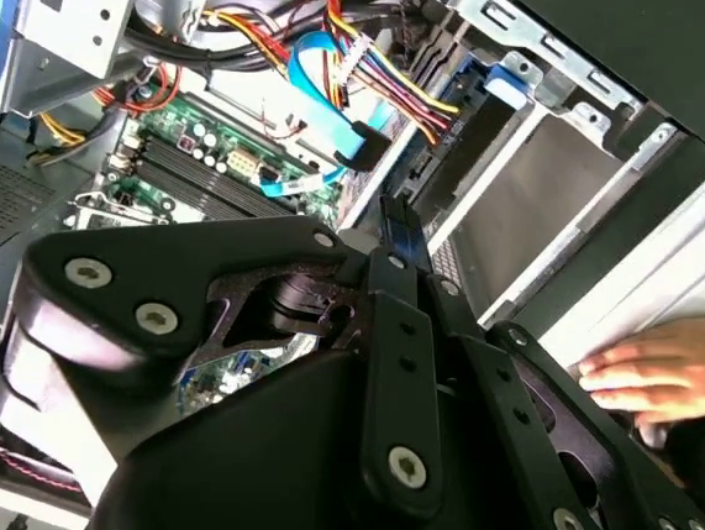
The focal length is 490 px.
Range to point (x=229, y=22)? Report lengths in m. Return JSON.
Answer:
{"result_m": 0.263}
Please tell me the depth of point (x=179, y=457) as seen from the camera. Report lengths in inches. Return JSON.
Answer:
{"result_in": 2.3}
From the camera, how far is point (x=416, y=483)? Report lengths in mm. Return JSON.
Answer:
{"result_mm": 63}
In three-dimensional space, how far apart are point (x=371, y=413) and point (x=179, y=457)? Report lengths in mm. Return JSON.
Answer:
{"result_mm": 26}
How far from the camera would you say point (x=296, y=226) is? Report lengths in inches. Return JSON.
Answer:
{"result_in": 4.5}
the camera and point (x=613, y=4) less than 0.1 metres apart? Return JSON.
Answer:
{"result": false}
